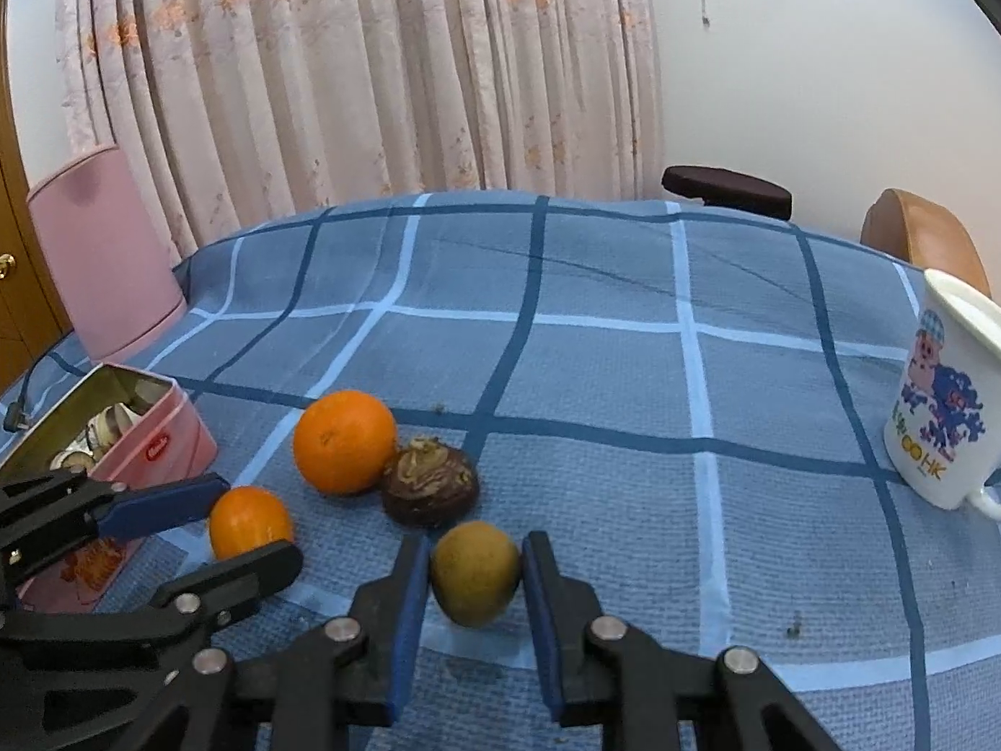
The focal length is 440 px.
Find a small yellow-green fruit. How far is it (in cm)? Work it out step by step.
Position in the image: (474, 573)
Endpoints: (453, 527), (498, 616)
Apparent span = sqrt((498 - 453)^2 + (616 - 527)^2) = 100 px
Real span: about 2.7 cm
Distance = focal length * real span / apparent span = 440 * 2.7 / 100 = 11.9 cm
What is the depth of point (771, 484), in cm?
15.9
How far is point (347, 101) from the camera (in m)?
0.92
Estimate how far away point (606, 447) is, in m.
0.19
